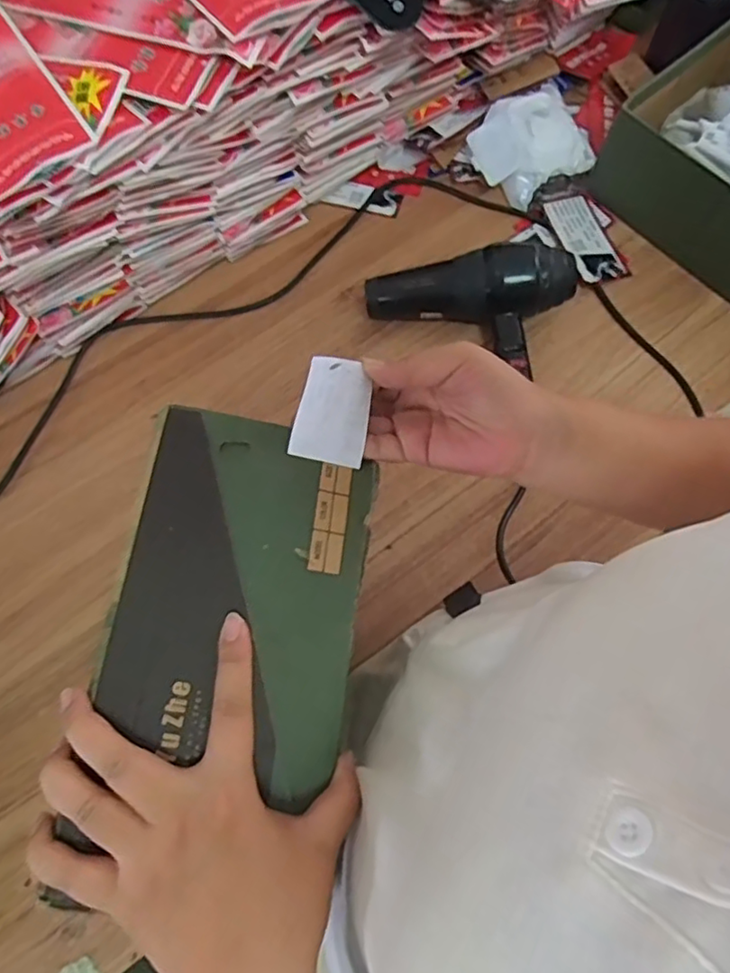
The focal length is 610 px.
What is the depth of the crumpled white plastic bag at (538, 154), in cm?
80.1
